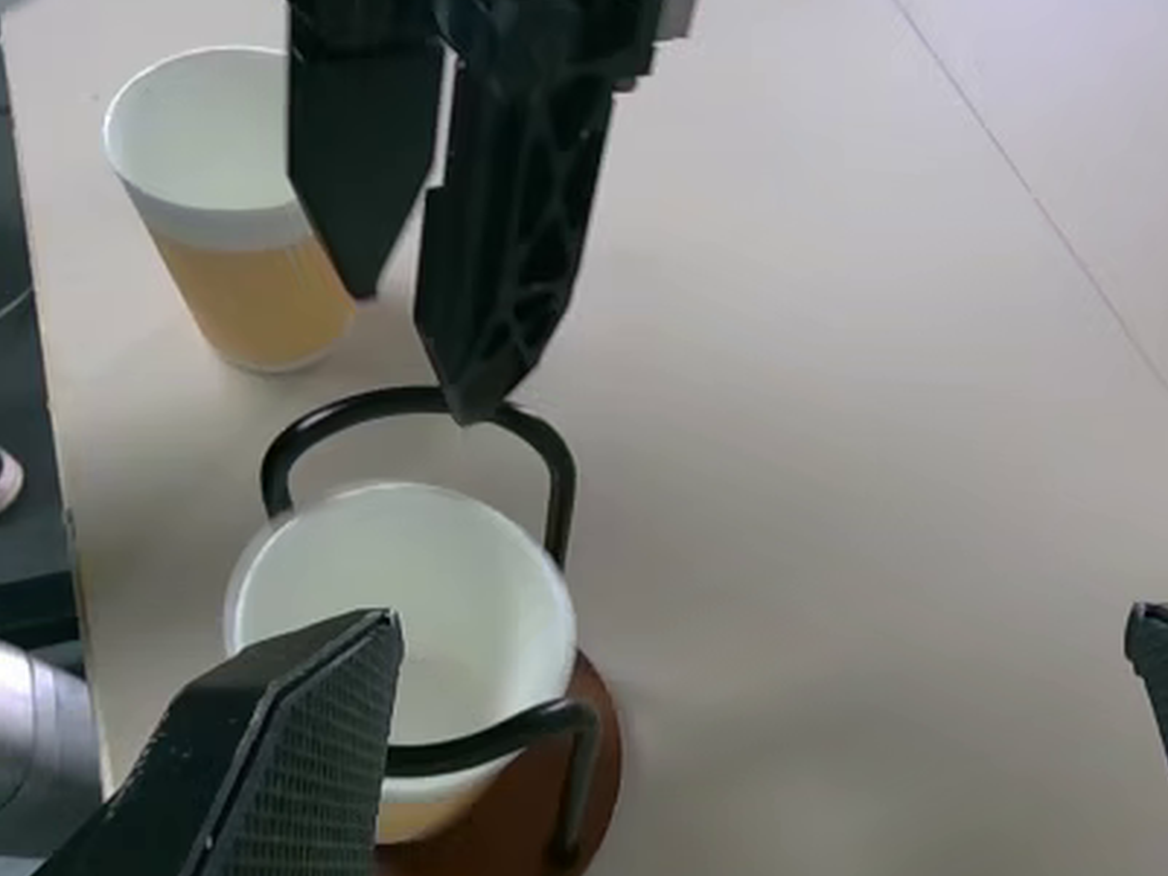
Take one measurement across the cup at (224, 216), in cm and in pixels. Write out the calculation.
Physical size ≈ 10.5 cm
Endpoints: (181, 54), (266, 371)
Size in pixels = √((266 − 181)² + (371 − 54)²) = 328 px
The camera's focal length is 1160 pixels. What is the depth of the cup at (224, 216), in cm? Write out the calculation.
Distance from the camera = focal length × physical size / size in pixels = 1160 × 10.5 / 328 = 37.1 cm
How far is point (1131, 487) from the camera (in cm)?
42.9
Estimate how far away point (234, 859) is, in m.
0.067
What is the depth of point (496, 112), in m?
0.170
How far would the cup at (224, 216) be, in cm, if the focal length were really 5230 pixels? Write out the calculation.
Distance from the camera = focal length × physical size / size in pixels = 5230 × 10.5 / 328 = 167.4 cm
